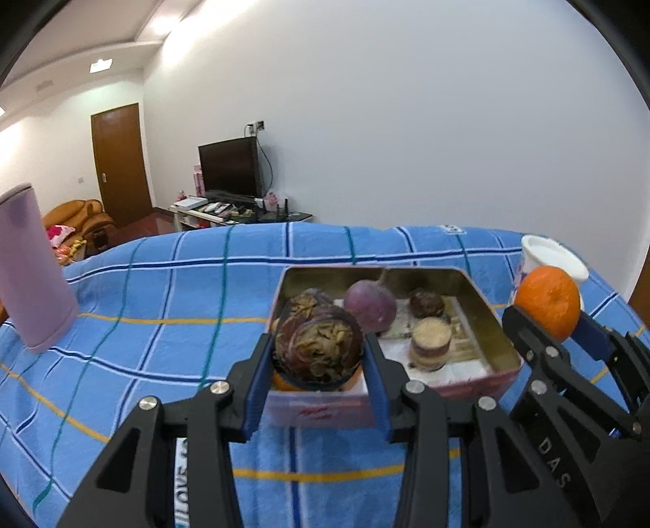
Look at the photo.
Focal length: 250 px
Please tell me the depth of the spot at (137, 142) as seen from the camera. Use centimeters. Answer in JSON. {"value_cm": 288.4}
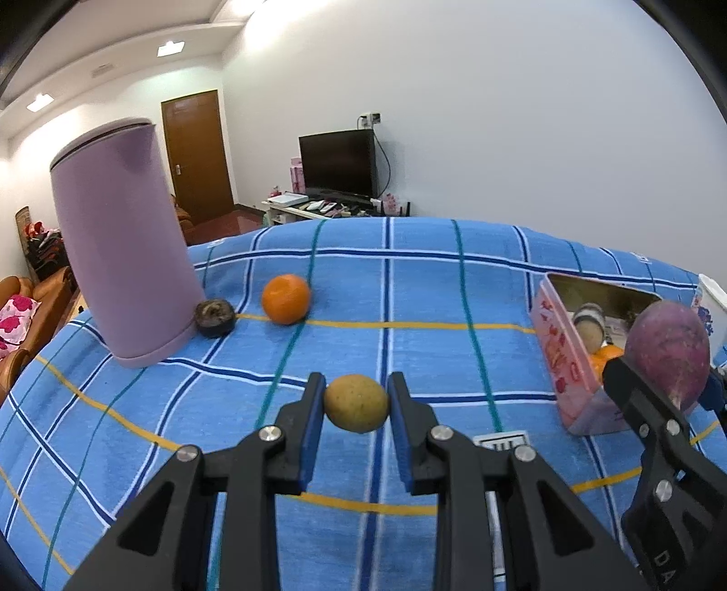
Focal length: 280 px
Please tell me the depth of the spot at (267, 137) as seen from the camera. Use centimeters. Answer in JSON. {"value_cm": 246.8}
